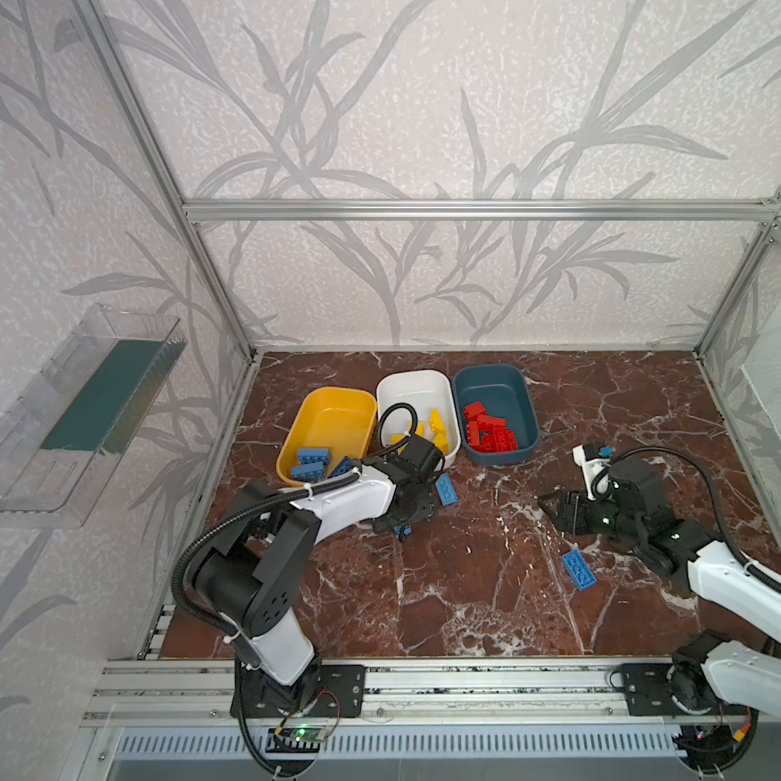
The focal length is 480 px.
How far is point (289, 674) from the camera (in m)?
0.62
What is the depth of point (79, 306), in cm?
73.0
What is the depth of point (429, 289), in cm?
114.0
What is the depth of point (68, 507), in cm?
54.8
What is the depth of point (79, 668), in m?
0.73
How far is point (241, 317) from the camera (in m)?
1.18
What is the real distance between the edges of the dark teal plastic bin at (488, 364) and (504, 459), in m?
0.23
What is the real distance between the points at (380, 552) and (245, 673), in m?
0.28
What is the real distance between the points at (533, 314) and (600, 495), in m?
0.58
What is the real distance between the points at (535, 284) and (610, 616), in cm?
71.6
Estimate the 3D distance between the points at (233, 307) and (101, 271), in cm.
37.2
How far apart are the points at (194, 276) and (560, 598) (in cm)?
99.4
